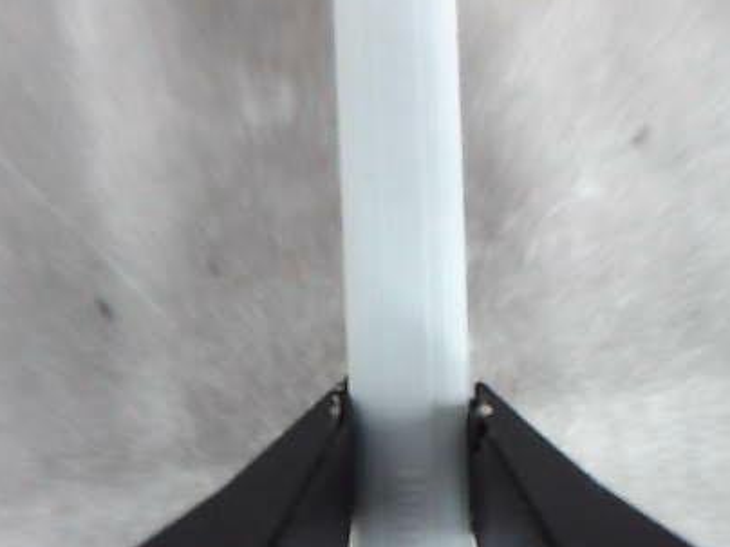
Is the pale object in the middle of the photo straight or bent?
Straight

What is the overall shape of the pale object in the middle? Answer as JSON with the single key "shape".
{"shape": "long narrow strip"}

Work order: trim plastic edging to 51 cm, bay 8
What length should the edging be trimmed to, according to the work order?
51 cm

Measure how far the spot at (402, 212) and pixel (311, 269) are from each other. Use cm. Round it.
They're about 10 centimeters apart.

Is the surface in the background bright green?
No, it's greyish

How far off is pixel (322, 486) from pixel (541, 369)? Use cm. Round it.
They're about 12 centimeters apart.

